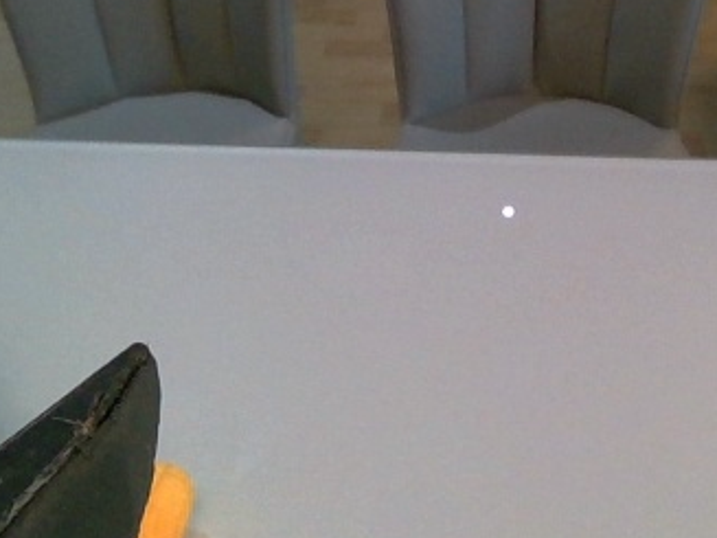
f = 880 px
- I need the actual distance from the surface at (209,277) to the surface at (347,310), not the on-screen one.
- 4.6 in
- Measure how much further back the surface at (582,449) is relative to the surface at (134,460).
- 17.1 in
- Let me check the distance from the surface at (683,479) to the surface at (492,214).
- 11.5 in
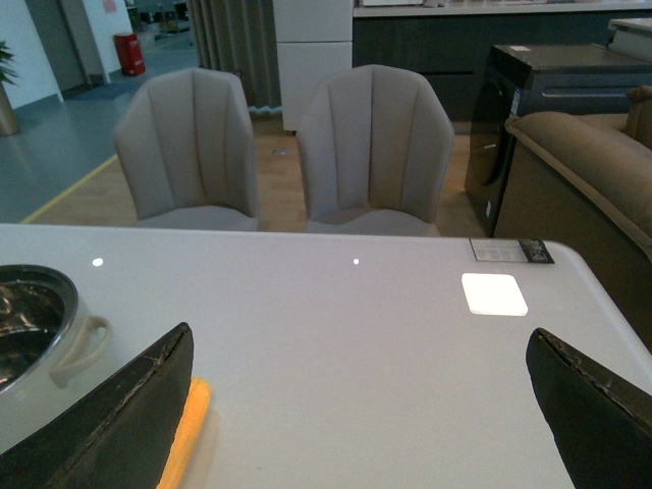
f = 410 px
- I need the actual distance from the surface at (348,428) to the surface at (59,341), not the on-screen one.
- 12.3 in
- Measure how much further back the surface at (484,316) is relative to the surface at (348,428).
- 6.1 in
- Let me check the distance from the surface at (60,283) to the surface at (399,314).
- 17.6 in
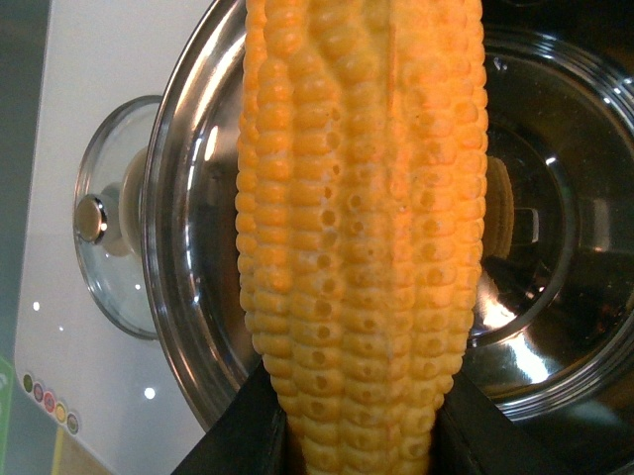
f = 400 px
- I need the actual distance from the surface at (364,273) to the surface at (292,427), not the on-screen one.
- 1.2 in
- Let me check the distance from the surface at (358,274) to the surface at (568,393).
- 7.0 in
